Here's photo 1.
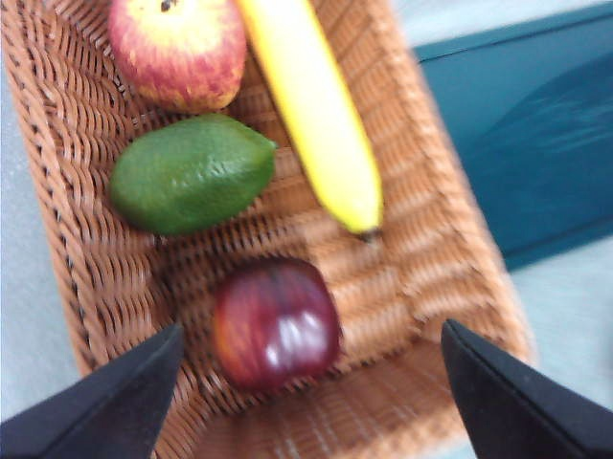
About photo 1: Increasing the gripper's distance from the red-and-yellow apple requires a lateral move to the right.
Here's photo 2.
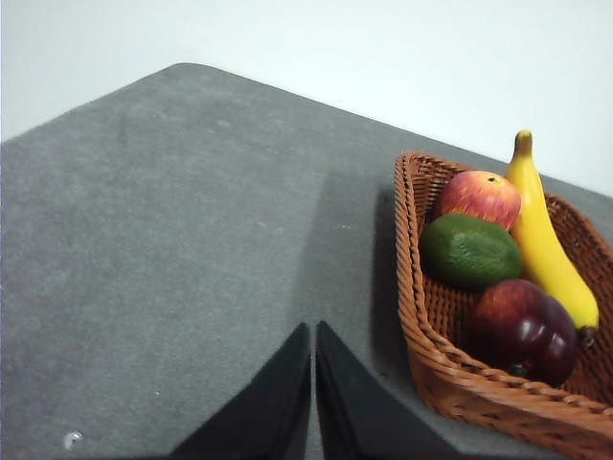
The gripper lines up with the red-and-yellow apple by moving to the right.
